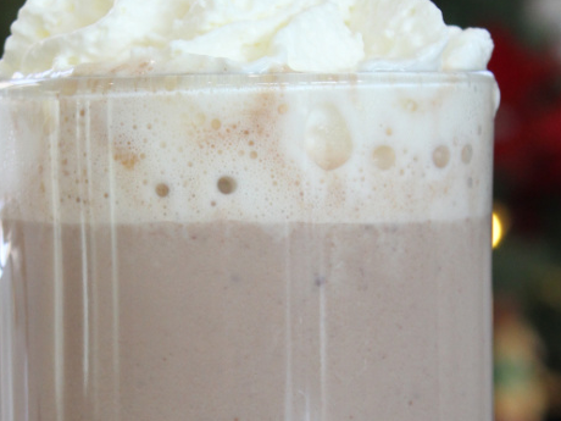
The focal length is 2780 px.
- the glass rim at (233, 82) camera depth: 426 mm
